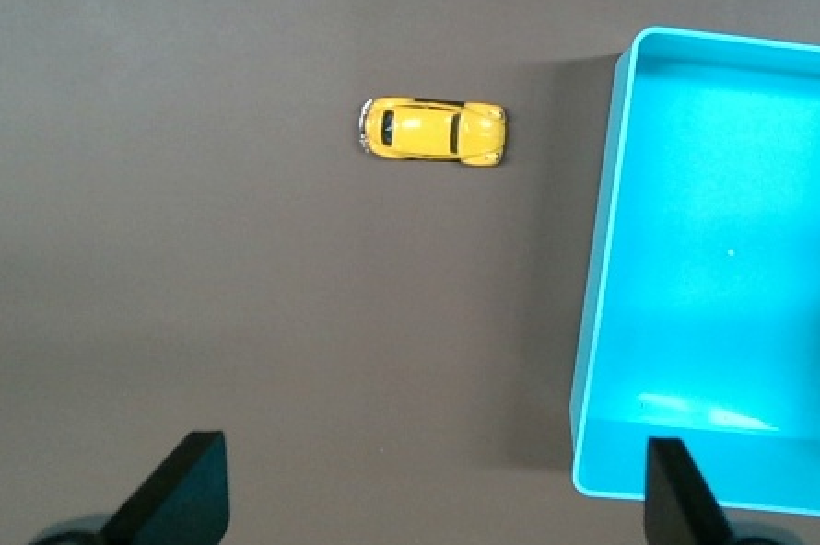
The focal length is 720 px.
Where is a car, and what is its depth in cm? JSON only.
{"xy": [433, 129], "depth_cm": 52.8}
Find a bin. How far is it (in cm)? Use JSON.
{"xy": [607, 245], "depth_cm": 46.9}
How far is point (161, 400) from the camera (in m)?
0.585
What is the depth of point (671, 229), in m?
0.571
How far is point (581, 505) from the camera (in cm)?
60.3
